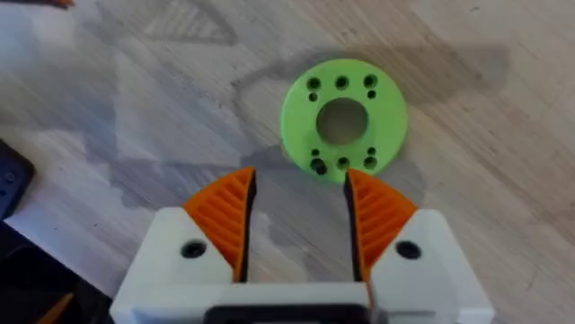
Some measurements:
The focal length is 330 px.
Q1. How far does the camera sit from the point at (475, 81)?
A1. 9.2 inches

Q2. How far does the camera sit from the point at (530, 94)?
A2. 9.2 inches

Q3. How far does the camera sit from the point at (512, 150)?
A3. 9.6 inches

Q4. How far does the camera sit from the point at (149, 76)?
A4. 10.1 inches

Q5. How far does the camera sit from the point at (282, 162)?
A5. 10.4 inches

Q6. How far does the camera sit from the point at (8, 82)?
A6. 10.7 inches

